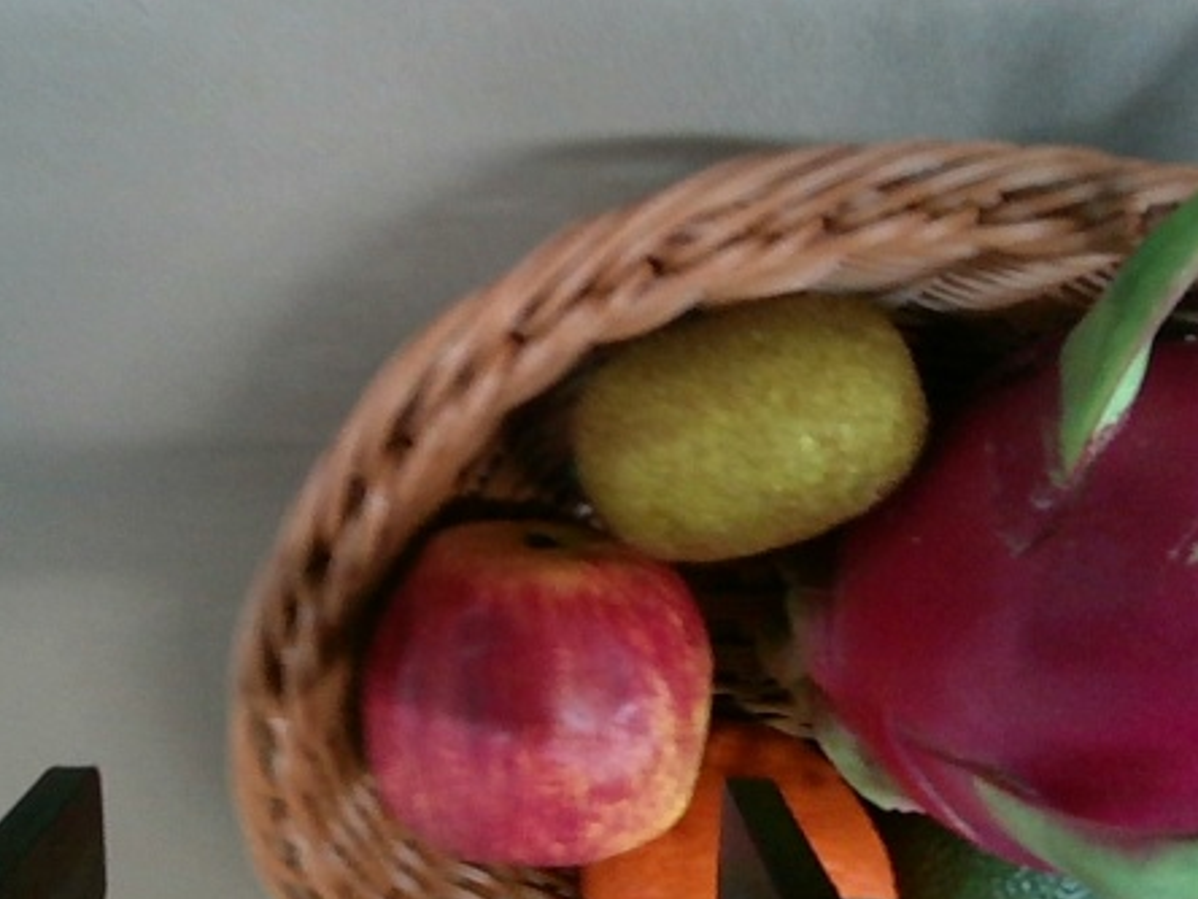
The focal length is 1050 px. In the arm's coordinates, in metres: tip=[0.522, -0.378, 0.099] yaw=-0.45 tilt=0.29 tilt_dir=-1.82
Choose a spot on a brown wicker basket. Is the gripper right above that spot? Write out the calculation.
Brown wicker basket: at (983, 238)
Where the gripper would land: (410, 707)
Error right in the picture ≈ 0.100 m
Error up in the picture ≈ 0.083 m
Picture right, in the arm's axes = (cos(yaw), sin(yaw)) = (cos(-0.45), sin(-0.45)) = (0.900, -0.435)
Picture up, in the arm's axes = (-sin(yaw), cos(yaw)) = (0.435, 0.900)
Move = error right × picture right + error up × picture up = 0.100 × (0.900, -0.435) + 0.083 × (0.435, 0.900) = (0.126, 0.031) m
New position = tip + move = (0.522, -0.378) + (0.126, 0.031) = (0.648, -0.347) m
Distance to move = √(0.126² + 0.031²) = 0.130 m
Lined up (within 0.02 m)? 0.130 ≥ 0.02, so no
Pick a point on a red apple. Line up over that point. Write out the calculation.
Red apple: at (538, 665)
Where the gripper would land: (410, 707)
Error right in the picture ≈ 0.023 m
Error up in the picture ≈ 0.009 m
Picture right, in the arm's axes = (cos(yaw), sin(yaw)) = (cos(-0.45), sin(-0.45)) = (0.900, -0.435)
Picture up, in the arm's axes = (-sin(yaw), cos(yaw)) = (0.435, 0.900)
Move = error right × picture right + error up × picture up = 0.023 × (0.900, -0.435) + 0.009 × (0.435, 0.900) = (0.025, -0.002) m
New position = tip + move = (0.522, -0.378) + (0.025, -0.002) = (0.547, -0.380) m
Distance to move = √(0.025² + (-0.002)²) = 0.025 m
Lined up before the move (within 0.02 m)? 0.025 ≥ 0.02, so no
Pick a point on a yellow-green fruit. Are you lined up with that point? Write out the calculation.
Yellow-green fruit: at (735, 430)
Where the gripper would land: (410, 707)
Error right in the picture ≈ 0.058 m
Error up in the picture ≈ 0.052 m
Picture right, in the arm's axes = (cos(yaw), sin(yaw)) = (cos(-0.45), sin(-0.45)) = (0.900, -0.435)
Picture up, in the arm's axes = (-sin(yaw), cos(yaw)) = (0.435, 0.900)
Move = error right × picture right + error up × picture up = 0.058 × (0.900, -0.435) + 0.052 × (0.435, 0.900) = (0.075, 0.022) m
New position = tip + move = (0.522, -0.378) + (0.075, 0.022) = (0.597, -0.356) m
Distance to move = √(0.075² + 0.022²) = 0.078 m
Lined up (within 0.02 m)? 0.078 ≥ 0.02, so no
